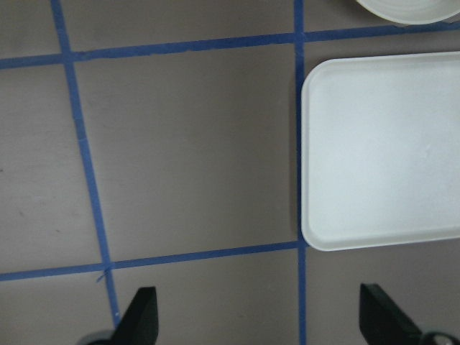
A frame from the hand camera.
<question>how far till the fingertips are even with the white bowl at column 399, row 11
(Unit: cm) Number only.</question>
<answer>20.4</answer>
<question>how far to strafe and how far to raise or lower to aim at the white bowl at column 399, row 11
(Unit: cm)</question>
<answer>16.0 to the right / 20.1 up</answer>
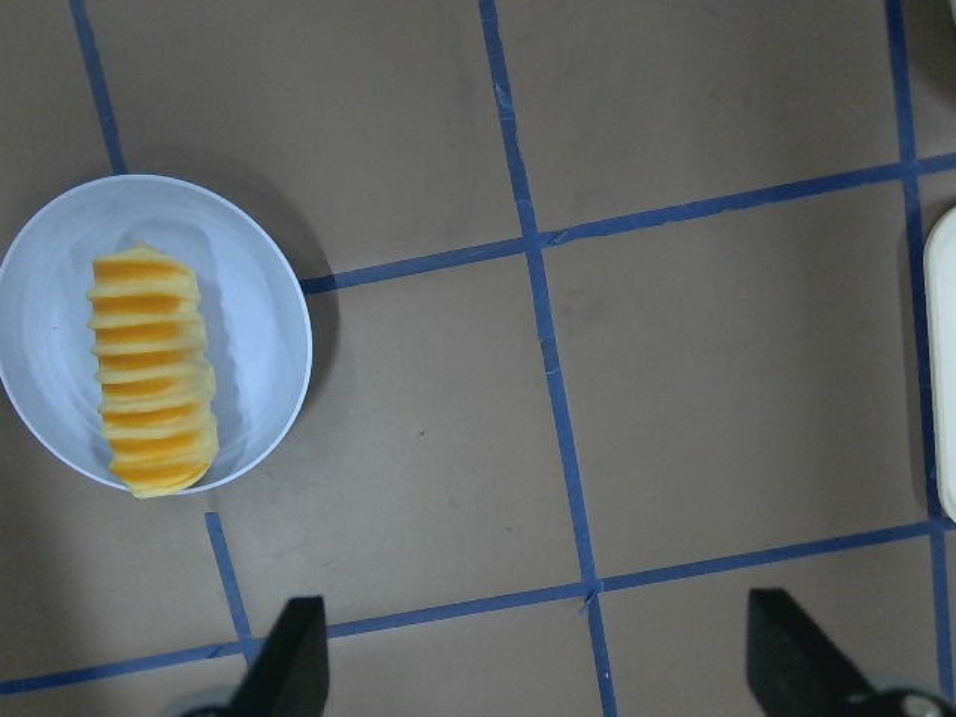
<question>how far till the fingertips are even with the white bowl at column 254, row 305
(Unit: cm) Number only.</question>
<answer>29.6</answer>
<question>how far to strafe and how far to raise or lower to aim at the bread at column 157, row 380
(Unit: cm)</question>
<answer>20.5 to the left / 1.7 up</answer>
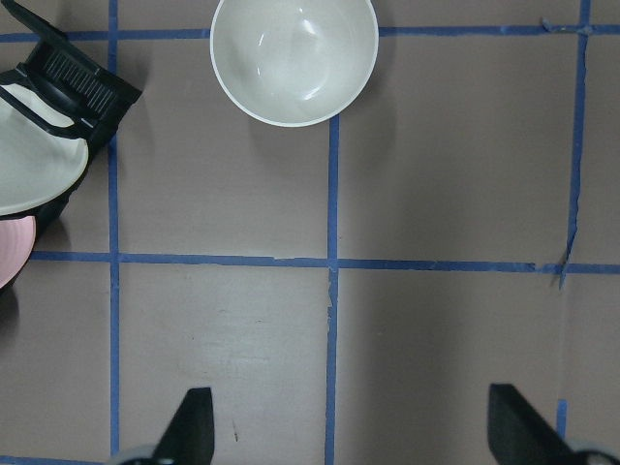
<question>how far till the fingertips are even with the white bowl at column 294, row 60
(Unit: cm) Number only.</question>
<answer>31.8</answer>
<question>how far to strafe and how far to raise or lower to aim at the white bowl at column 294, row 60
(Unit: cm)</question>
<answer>3.4 to the left / 19.9 up</answer>
